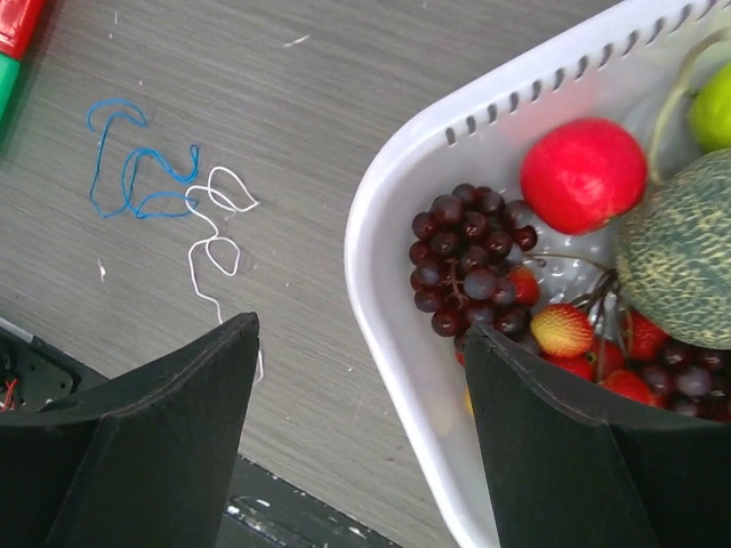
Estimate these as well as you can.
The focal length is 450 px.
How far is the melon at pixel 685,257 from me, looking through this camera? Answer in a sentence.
The camera is 24cm from the melon at pixel 685,257.
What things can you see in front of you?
I can see a white plastic basket holding dark grapes, strawberries, a red apple-like fruit, a green netted melon-like fruit and part of a bright green fruit, with blue and white strings beside it, a red and green object at the corner, and two black gripper fingers.
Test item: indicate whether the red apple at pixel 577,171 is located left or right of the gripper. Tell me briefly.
Right, no doubt.
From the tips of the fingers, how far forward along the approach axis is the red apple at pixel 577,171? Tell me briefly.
About 15cm.
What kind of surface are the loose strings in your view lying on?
A greyish-brown wood-grain surface
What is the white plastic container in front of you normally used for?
Holding or storing things
